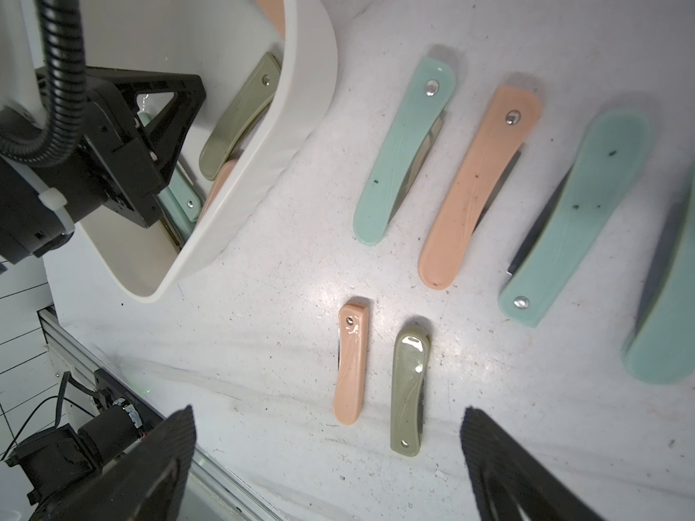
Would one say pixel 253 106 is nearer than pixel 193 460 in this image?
Yes

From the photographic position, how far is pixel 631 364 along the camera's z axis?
0.146 metres

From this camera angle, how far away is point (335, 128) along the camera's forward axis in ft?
0.602

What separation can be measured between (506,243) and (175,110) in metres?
0.223

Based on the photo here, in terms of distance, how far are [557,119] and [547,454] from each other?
0.575 ft

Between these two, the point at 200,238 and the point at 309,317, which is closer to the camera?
the point at 200,238

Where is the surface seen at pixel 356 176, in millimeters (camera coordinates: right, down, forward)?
(5, -50, 186)

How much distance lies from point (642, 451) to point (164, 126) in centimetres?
32.9

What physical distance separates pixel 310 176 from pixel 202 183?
107mm

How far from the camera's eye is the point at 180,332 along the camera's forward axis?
32.5cm

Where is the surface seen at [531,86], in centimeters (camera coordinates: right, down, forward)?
(8.3, -7.4, 14.0)

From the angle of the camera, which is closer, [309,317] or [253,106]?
[253,106]

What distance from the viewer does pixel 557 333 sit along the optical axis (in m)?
0.164

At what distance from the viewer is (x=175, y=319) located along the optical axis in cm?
32.1

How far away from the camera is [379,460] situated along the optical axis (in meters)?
0.244

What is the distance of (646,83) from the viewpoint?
0.126 meters

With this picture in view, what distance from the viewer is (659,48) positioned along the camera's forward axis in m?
0.122
